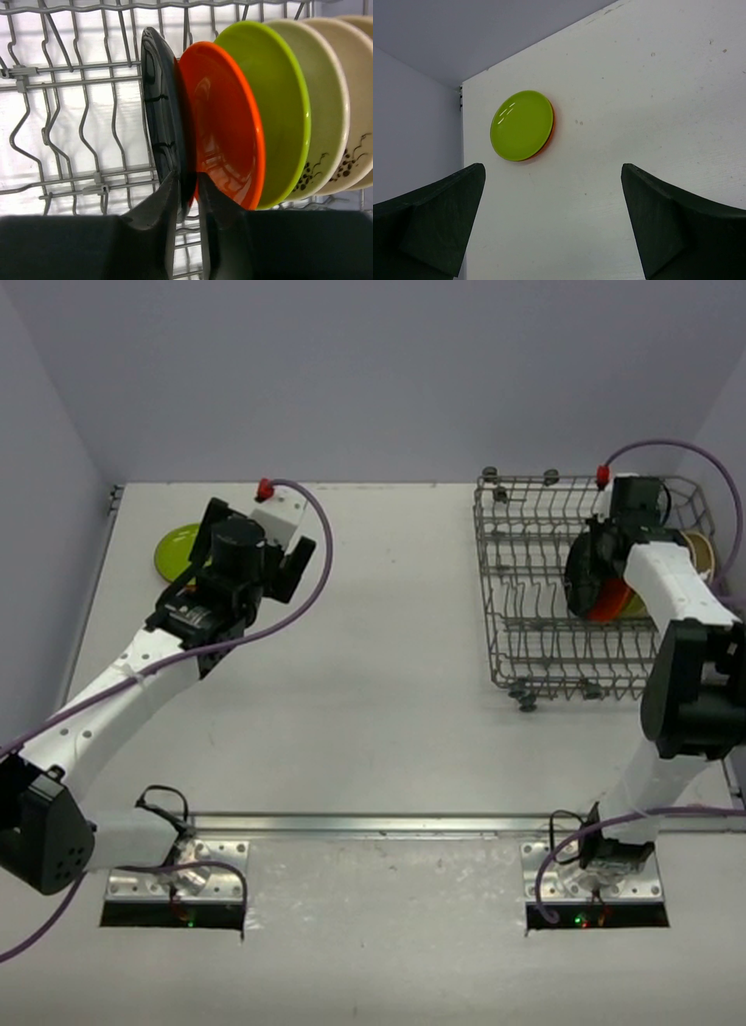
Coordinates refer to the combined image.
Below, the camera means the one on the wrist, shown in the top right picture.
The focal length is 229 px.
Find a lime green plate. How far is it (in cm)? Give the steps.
Pixel: (522, 125)
Opposite edges: (501, 157), (543, 94)
Size in the image = √((543 - 501)² + (157 - 94)²) = 76 px
Real size ≈ 15.1 cm
Depth = focal length × real size / size in the image = 229 × 15.1 / 76 = 45.5 cm
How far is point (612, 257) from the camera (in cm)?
34.9
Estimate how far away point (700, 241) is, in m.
0.07
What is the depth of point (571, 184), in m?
0.41
